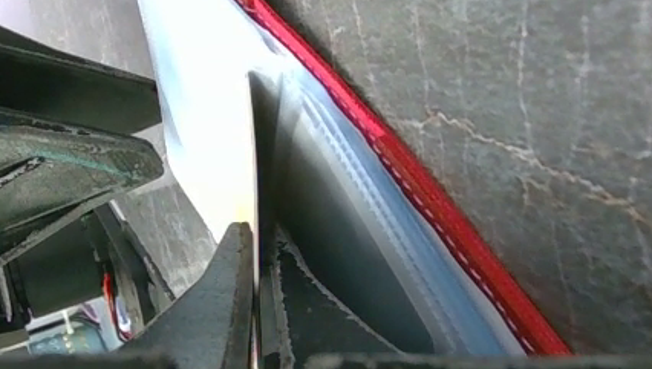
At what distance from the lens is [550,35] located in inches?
3.09

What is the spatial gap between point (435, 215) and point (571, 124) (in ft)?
0.10

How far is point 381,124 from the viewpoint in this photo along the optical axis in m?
0.11

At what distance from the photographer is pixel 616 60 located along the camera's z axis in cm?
7.2

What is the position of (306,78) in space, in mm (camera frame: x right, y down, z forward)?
(-4, -20, 125)

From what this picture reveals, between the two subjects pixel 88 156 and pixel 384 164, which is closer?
pixel 384 164

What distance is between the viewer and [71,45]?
40.6 centimetres

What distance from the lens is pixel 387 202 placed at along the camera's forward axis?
0.11m

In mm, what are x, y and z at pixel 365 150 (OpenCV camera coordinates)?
(7, -6, 117)

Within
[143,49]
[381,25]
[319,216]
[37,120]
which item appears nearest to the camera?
[381,25]

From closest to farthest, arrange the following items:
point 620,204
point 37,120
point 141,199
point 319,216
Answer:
point 620,204, point 319,216, point 37,120, point 141,199

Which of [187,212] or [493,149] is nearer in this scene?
[493,149]

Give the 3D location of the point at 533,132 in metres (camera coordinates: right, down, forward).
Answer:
(0.026, -0.007, 0.085)

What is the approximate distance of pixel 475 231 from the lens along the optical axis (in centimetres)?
10.1

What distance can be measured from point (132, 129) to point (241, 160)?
0.08m

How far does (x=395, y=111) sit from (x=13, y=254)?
152 millimetres

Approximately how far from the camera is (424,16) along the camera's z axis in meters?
0.10

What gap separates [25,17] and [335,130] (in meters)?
0.63

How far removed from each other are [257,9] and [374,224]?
54 mm

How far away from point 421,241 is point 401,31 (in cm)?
3.3

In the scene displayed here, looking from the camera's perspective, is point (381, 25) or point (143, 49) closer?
point (381, 25)

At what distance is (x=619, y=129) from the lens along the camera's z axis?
0.07 meters

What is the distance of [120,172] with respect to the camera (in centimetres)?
19.6
